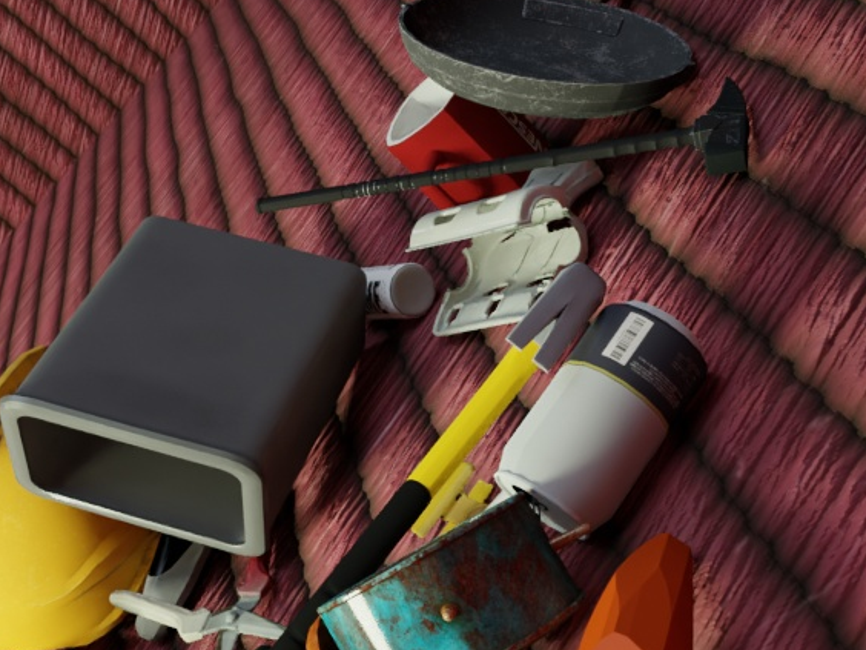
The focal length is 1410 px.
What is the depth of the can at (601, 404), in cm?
72.0
